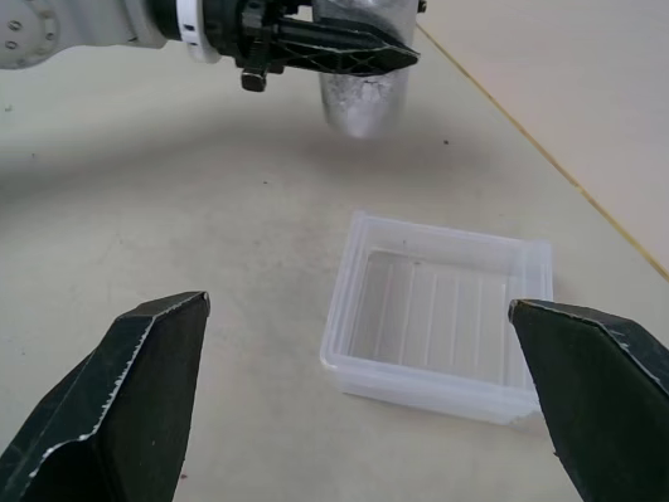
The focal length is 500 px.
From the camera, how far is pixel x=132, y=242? The camera is 28.8 centimeters from pixel x=132, y=242.
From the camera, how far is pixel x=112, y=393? The camera is 6.2 centimeters from pixel x=112, y=393.
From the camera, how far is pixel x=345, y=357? The camera is 23.6 centimeters from pixel x=345, y=357.
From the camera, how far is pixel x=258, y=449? The camera is 21.8 centimeters from pixel x=258, y=449.
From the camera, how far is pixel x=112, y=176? The camera is 31.8 centimeters from pixel x=112, y=176.
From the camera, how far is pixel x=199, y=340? The camera is 9.6 centimeters from pixel x=199, y=340.
